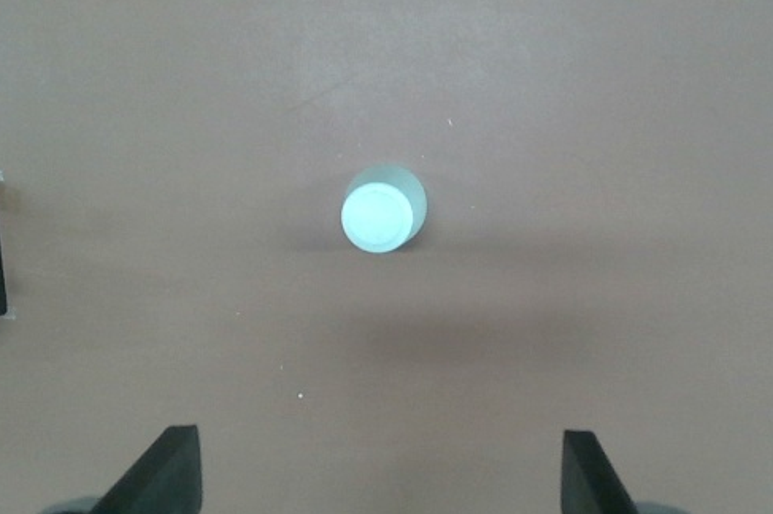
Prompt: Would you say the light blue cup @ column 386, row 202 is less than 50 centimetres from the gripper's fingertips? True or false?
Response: True

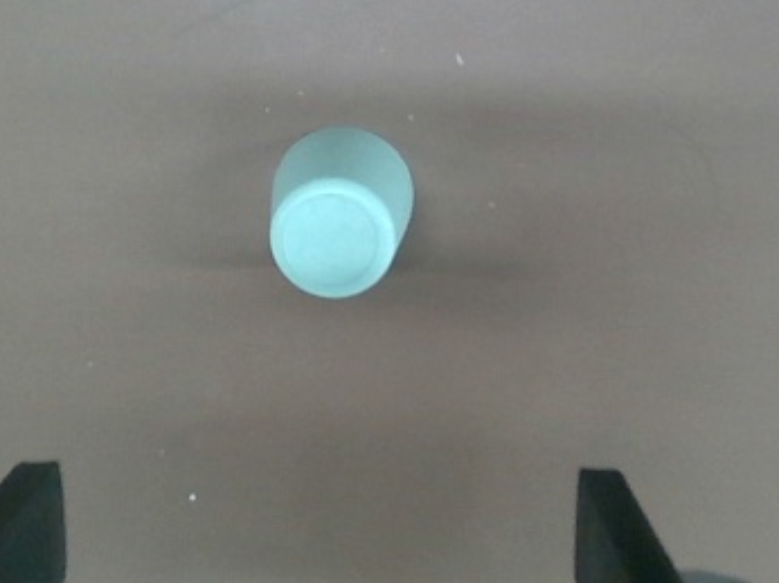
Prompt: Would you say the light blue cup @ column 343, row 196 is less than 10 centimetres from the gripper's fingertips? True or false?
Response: False

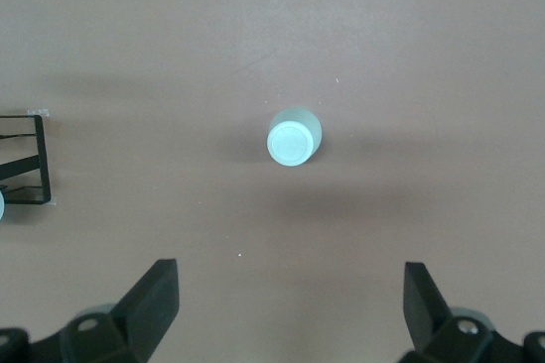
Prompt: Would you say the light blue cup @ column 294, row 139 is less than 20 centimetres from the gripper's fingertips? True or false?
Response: False

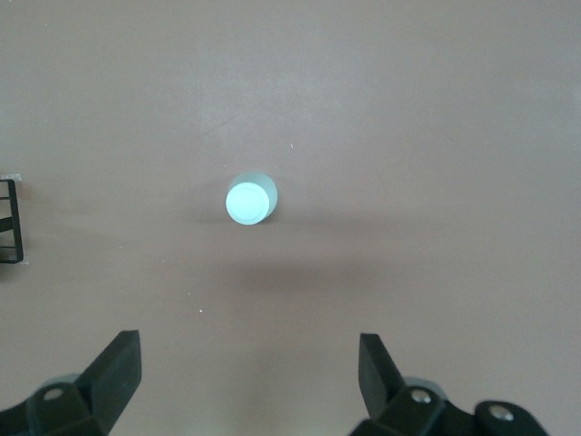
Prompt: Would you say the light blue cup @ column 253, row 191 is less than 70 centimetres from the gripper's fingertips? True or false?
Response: True

